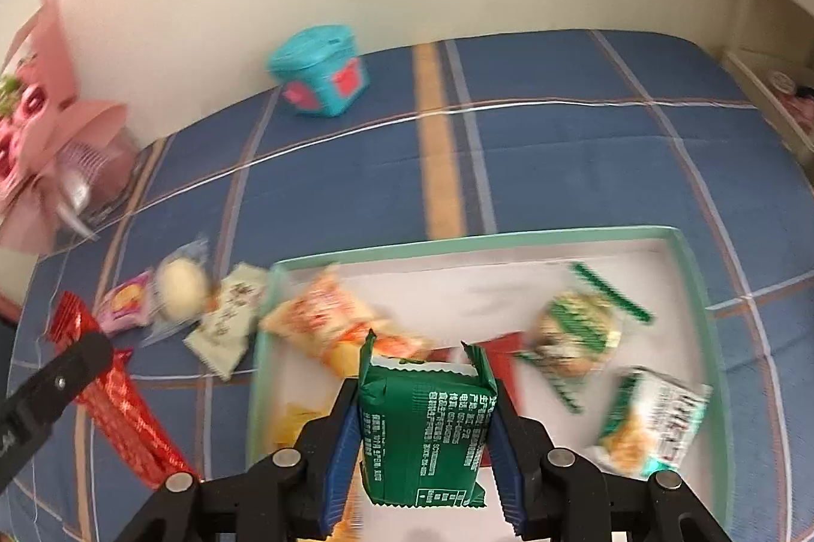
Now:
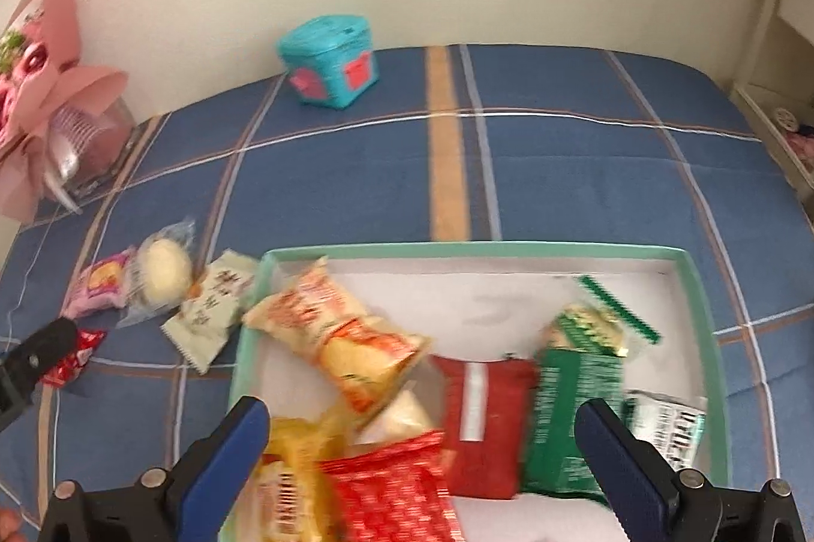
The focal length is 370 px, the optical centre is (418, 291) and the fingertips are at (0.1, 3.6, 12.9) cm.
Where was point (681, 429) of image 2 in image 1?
[679, 410]
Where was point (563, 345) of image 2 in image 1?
[555, 331]
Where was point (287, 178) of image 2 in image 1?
[290, 190]
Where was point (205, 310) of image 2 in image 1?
[224, 322]
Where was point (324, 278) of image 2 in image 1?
[332, 285]
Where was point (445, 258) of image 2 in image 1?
[443, 254]
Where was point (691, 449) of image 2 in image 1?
[688, 426]
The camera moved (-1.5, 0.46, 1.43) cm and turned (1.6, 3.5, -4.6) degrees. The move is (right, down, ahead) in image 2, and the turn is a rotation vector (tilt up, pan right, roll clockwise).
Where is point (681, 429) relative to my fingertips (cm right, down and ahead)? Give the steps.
In image 1: (679, 410)
Lens distortion: too large to triangulate
Depth ≈ 15.5 cm
Right of the camera ≈ 14.5 cm
Down from the camera ≈ 7.6 cm
From the fingertips = (right, down, depth) - fingertips = (14.5, 7.6, 15.5) - (0.1, 3.6, 12.9) = (14.4, 4.0, 2.6) cm
Between the fingers? no
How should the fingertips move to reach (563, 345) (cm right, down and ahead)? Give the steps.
In image 1: (555, 331)
Lens distortion: small
Without the rotation = (555, 331) rotated by (-1.6, -3.5, 4.6) degrees = (526, 350)
Shift in x = 526 - 563 = -37 px
Pixels from centre = 526 - 418 = 108 px
Depth = (focal length · move right - pixels from centre · move ahead) / shift = (370 · (-1.5) - 108 · 1.43) / (-37) = (-555 - 154.44) / (-37) = -709.44 / (-37) = 19.2 cm
Right of the camera ≈ 8.0 cm
Down from the camera ≈ 3.0 cm
From the fingertips = (right, down, depth) - fingertips = (8.0, 3.0, 19.2) - (0.1, 3.6, 12.9) = (7.9, -0.6, 6.3) cm
Between the fingers? no
